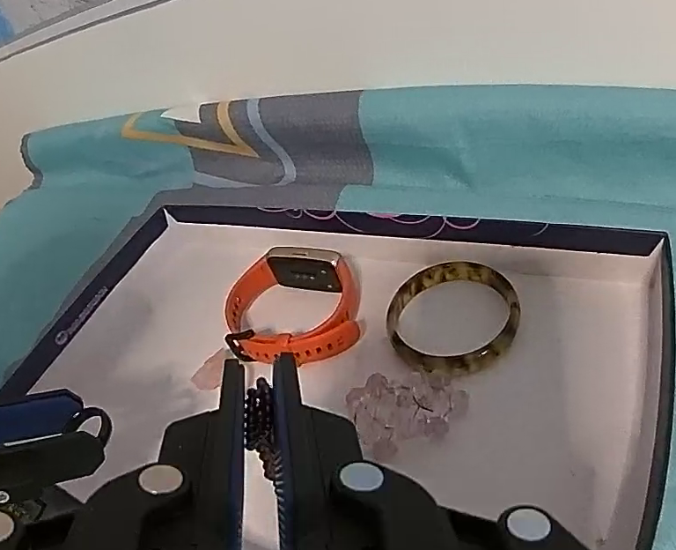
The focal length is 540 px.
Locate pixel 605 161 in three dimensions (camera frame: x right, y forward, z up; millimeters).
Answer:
(159, 284, 62)

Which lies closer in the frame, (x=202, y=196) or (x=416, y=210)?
(x=416, y=210)

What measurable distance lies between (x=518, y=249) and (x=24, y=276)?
368 millimetres

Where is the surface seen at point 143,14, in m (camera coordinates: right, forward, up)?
(-0.151, 0.374, 0.208)

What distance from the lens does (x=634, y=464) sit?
170mm

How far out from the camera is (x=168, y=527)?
0.069 metres

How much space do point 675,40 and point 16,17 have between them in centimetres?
56.3

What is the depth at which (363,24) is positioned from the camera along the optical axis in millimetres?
315

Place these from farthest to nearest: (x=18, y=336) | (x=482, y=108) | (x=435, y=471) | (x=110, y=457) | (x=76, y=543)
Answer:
1. (x=18, y=336)
2. (x=482, y=108)
3. (x=110, y=457)
4. (x=435, y=471)
5. (x=76, y=543)

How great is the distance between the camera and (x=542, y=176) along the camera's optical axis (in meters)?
0.307

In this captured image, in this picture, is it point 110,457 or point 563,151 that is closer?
point 110,457

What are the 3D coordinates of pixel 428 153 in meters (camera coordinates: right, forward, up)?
(0.059, 0.336, 0.076)

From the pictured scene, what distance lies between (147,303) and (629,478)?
26.9 cm

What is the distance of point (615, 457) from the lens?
17.6cm

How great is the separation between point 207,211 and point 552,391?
225mm

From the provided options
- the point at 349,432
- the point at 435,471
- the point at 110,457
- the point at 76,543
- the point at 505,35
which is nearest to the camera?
the point at 76,543

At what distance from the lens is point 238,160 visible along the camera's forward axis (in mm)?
419

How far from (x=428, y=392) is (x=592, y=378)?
70 mm

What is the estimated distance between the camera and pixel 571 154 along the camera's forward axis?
0.292 m

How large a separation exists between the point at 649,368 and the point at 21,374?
0.307 metres

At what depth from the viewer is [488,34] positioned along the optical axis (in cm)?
28.7

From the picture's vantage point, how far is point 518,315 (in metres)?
0.227

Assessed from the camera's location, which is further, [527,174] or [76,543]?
[527,174]
